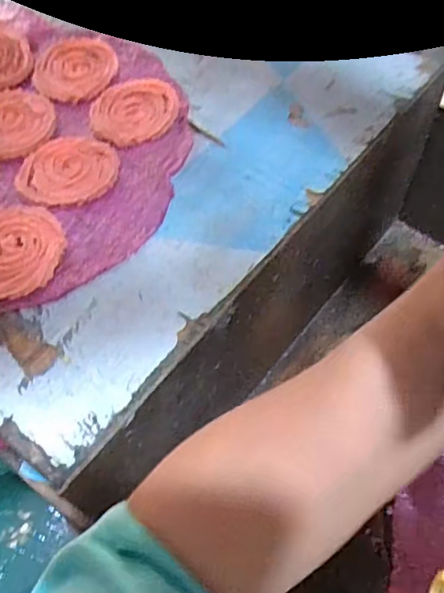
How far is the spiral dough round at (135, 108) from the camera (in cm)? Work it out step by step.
Edges: (88, 113), (180, 113)
Real span ≈ 8.3 cm
Apparent span = 180 − 88 = 92 px
Focal length ≈ 540 px
Depth = focal length × real span ÷ apparent span = 540 × 8.3 ÷ 92 = 48.7 cm
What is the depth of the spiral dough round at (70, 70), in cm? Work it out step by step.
Edges: (33, 69), (118, 69)
Real span ≈ 8.3 cm
Apparent span = 118 − 33 = 85 px
Depth = focal length × real span ÷ apparent span = 540 × 8.3 ÷ 85 = 52.7 cm
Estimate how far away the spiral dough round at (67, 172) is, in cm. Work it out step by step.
Edges: (16, 175), (118, 175)
Real span ≈ 8.7 cm
Apparent span = 118 − 16 = 102 px
Depth = focal length × real span ÷ apparent span = 540 × 8.7 ÷ 102 = 46.1 cm
